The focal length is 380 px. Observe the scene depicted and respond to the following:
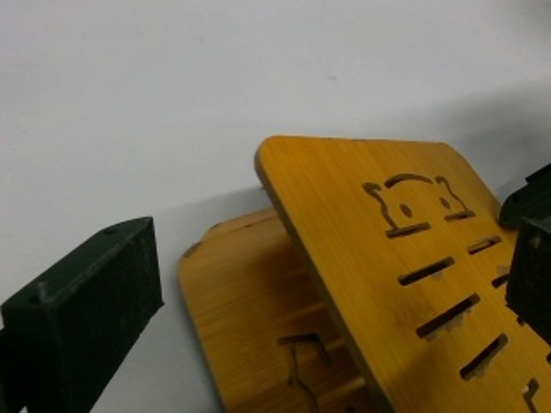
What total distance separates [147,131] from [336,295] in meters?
0.13

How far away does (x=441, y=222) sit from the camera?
5.69 inches

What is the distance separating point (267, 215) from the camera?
0.524 feet

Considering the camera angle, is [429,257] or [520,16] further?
[520,16]

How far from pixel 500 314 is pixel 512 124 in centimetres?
15.0

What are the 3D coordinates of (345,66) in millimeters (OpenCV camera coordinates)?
(43, -87, 229)

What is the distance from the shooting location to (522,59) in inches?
10.33

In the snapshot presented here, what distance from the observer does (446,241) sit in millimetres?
139

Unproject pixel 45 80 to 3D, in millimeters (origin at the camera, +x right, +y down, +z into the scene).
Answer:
(-114, -63, 192)

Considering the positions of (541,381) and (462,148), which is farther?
(462,148)

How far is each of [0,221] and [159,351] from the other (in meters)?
0.08

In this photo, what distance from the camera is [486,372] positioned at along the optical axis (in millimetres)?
106

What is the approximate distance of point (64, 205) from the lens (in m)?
0.16

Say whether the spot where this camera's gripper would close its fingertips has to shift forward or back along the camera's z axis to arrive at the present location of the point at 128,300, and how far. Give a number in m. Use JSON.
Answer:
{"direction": "back", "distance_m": 0.036}

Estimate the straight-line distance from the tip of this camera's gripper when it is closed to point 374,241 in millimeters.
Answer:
16

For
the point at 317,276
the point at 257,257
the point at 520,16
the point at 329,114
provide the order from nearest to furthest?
1. the point at 317,276
2. the point at 257,257
3. the point at 329,114
4. the point at 520,16

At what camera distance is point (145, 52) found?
0.694ft

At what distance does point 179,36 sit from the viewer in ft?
0.73

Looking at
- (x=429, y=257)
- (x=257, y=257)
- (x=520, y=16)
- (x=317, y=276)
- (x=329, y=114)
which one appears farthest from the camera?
(x=520, y=16)

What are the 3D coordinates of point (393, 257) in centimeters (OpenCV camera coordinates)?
(3.8, 1.6, 11.8)

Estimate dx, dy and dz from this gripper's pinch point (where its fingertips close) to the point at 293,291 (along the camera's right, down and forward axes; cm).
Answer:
(-1.0, 2.5, 3.1)

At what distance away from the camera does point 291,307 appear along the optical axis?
14.1 centimetres

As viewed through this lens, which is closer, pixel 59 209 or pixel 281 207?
pixel 281 207

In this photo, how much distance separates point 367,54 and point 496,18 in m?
0.14

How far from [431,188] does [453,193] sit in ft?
0.05

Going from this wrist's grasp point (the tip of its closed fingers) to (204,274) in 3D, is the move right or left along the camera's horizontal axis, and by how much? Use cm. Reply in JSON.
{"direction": "left", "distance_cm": 4.4}

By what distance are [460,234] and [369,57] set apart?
0.14 meters
